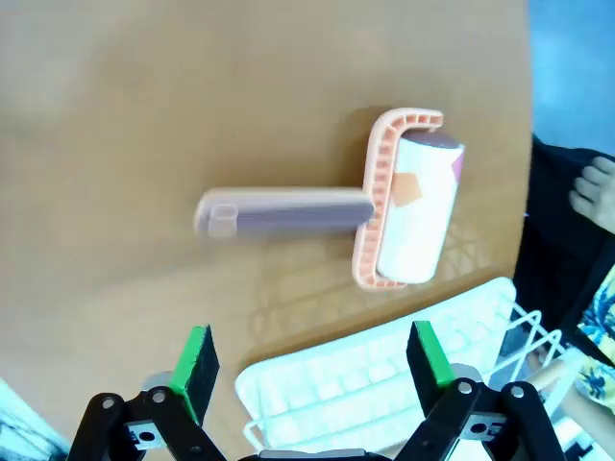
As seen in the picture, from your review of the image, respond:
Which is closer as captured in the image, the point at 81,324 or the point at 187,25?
the point at 187,25

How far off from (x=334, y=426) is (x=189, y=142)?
34.9 cm

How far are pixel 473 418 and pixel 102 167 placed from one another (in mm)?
230

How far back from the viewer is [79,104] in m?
0.168

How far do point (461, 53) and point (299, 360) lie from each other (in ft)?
0.957

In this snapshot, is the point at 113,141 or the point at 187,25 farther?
the point at 113,141

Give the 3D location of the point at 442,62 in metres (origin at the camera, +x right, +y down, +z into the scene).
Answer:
(0.096, -0.122, 0.213)

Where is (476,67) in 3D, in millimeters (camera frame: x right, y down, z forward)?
(127, -127, 220)

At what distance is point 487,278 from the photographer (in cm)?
33.6

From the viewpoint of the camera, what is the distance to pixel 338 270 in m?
0.278

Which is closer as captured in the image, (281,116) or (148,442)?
(148,442)

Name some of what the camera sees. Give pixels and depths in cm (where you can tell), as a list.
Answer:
- dish rack (384,383)
- lint roller (381,206): 23.2 cm

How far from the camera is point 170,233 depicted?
8.90 inches

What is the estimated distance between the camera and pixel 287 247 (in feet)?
0.837

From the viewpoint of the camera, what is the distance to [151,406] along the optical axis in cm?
9.2

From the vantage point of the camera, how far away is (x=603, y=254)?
0.358 meters

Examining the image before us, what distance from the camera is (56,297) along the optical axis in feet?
0.733

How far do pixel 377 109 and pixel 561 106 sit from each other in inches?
64.86
